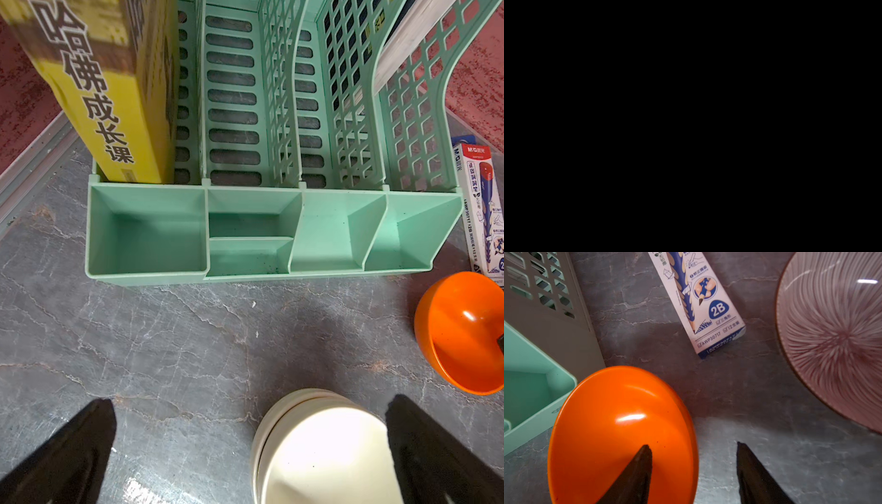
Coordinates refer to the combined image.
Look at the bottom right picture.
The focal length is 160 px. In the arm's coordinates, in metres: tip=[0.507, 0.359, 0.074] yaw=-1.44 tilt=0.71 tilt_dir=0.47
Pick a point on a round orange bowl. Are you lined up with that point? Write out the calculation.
Round orange bowl: at (618, 420)
Spot straight below the gripper: (694, 452)
Error right in the picture ~ -0.073 m
Error up in the picture ~ 0.012 m
Picture right, in the arm's axes = (cos(yaw), sin(yaw)) = (cos(-1.44), sin(-1.44)) = (0.130, -0.991)
Picture up, in the arm's axes = (-sin(yaw), cos(yaw)) = (0.991, 0.130)
Move = error right * picture right + error up * picture up = -0.073 * (0.130, -0.991) + 0.012 * (0.991, 0.130) = (0.002, 0.074) m
Goal = tip + move = (0.507, 0.359) + (0.002, 0.074) = (0.509, 0.433) m
Distance to move = sqrt(0.002**2 + 0.074**2) = 0.074 m
Lined up (within 0.02 m)? 0.074 >= 0.02, so no
